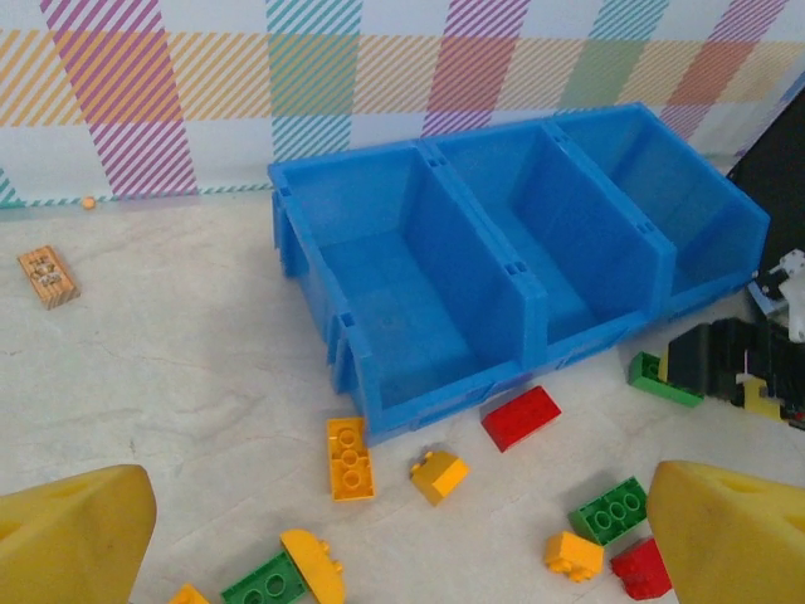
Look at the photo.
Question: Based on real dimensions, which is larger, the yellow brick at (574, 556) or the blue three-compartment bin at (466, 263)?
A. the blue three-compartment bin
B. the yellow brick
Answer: A.

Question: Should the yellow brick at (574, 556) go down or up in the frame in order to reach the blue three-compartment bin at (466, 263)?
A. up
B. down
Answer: A.

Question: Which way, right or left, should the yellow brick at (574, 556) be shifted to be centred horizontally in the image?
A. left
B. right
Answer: A.

